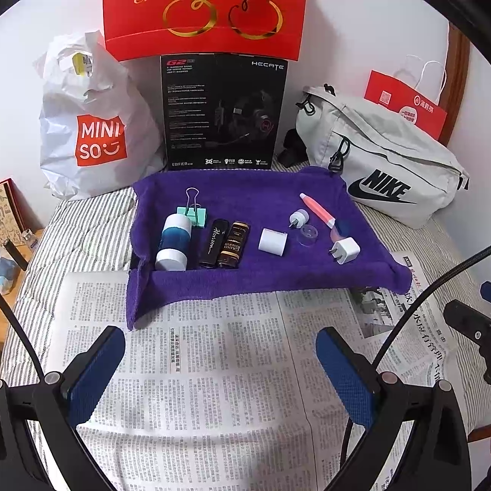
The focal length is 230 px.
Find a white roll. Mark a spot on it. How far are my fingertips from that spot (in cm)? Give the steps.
Where the fingertips would meet: pixel (220, 322), depth: about 13.1 cm
White roll: pixel (273, 241), depth: about 27.8 cm
Forward = object depth - fingertip depth = 27.8 - 13.1 = 14.7 cm
Right of the fingertips: about 6.5 cm
Down from the fingertips: about -6.1 cm
Straight-line distance = sqrt(forward^2 + right^2 + down^2) = sqrt(14.7^2 + 6.5^2 + (-6.1)^2) = 17.2 cm
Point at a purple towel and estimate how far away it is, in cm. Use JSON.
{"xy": [258, 198], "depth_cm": 37.1}
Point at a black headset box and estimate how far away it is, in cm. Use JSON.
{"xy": [221, 99], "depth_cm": 32.4}
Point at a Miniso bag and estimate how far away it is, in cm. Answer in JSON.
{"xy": [101, 138], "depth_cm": 27.8}
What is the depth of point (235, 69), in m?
0.278
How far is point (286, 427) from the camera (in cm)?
16.8
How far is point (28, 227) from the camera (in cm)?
57.2
